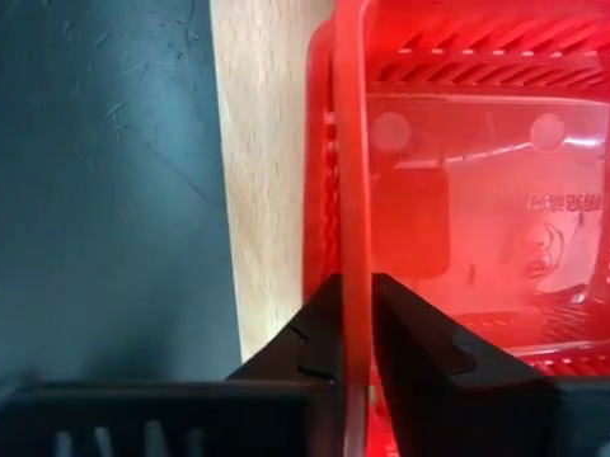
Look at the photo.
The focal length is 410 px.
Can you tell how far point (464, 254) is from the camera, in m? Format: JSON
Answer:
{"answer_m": 0.161}
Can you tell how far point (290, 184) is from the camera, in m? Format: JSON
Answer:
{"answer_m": 0.152}
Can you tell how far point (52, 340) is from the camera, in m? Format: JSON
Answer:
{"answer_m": 0.320}
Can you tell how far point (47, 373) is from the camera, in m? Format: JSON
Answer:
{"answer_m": 0.327}
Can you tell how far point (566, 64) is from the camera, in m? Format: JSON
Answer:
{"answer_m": 0.136}
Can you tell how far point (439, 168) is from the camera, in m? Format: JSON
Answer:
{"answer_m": 0.154}
